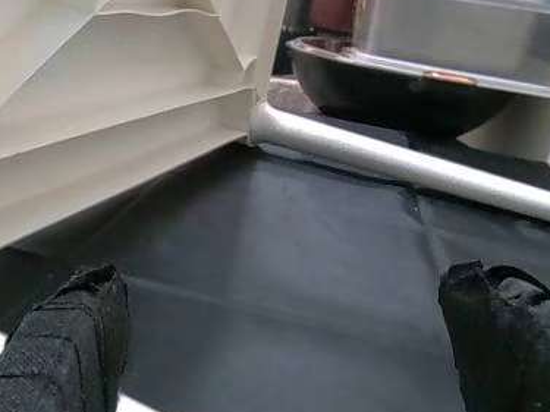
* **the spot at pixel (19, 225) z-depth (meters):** 0.330
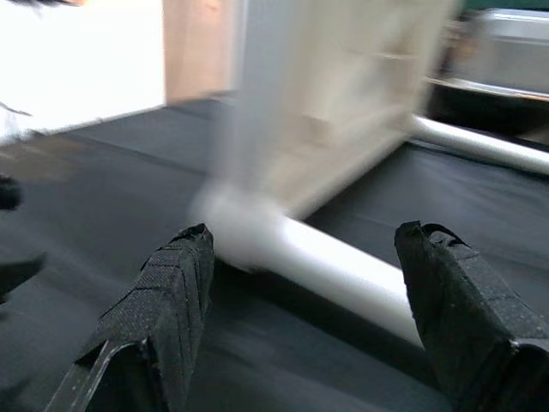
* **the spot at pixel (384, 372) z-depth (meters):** 0.184
